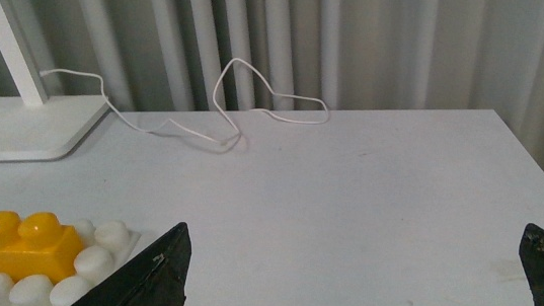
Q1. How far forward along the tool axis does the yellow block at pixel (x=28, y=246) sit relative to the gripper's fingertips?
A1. 142 millimeters.

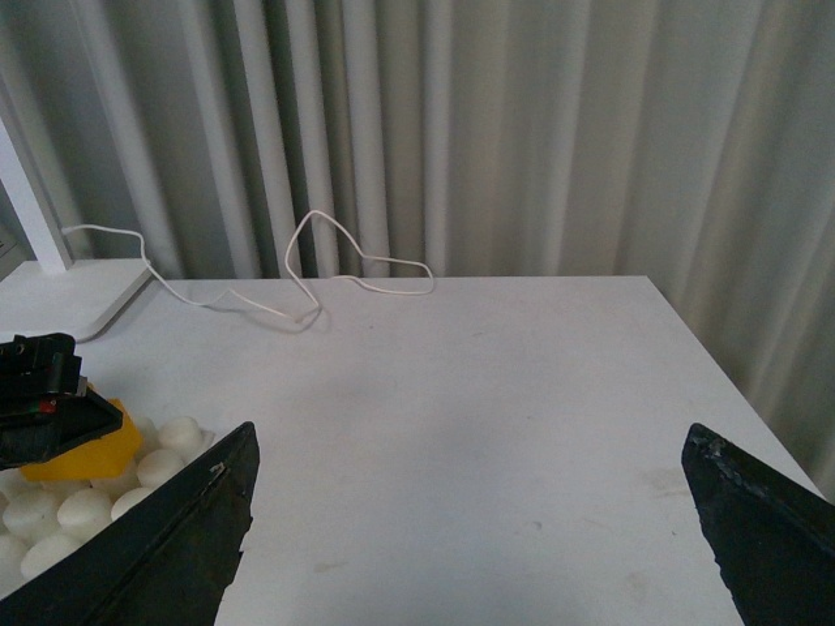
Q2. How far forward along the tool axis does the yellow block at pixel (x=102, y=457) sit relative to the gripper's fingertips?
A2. 142 millimeters.

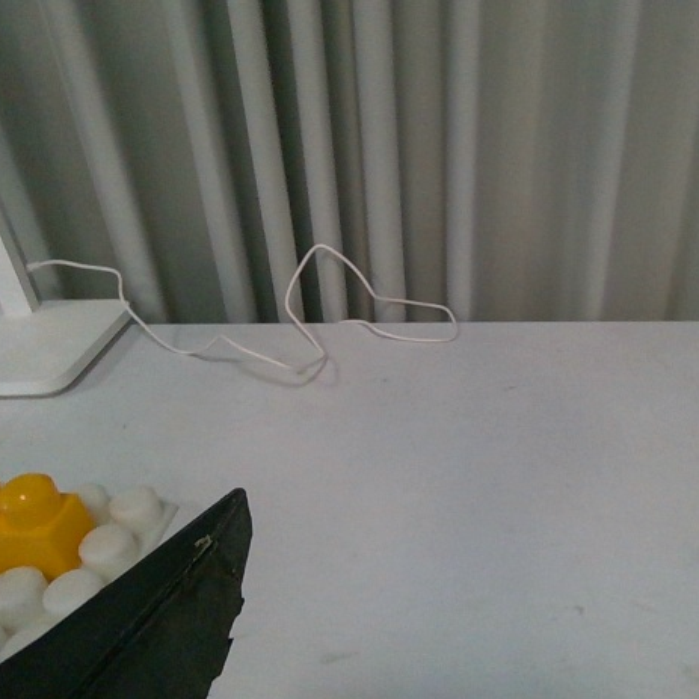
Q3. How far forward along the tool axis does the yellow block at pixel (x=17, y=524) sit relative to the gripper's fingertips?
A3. 140 millimeters.

